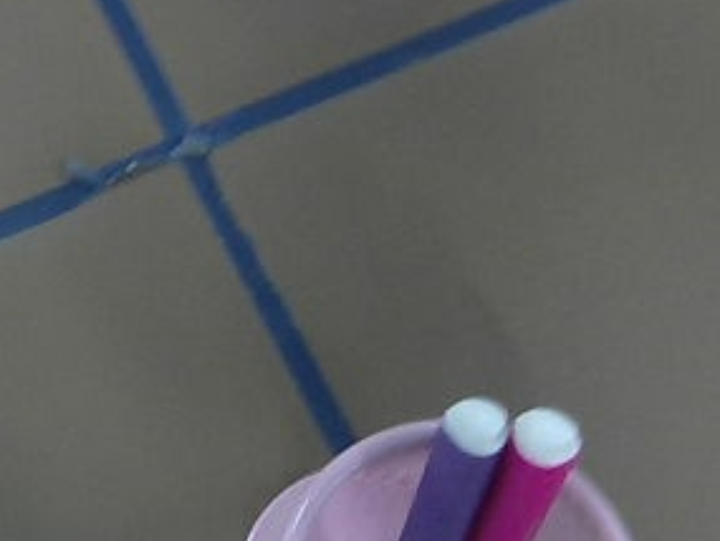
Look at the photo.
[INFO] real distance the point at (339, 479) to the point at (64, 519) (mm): 118
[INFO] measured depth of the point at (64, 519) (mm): 358
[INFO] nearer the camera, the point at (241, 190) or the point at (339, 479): point at (339, 479)
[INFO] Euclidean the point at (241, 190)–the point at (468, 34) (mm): 105
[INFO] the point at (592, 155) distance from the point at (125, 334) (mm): 179
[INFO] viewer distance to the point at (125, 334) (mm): 377
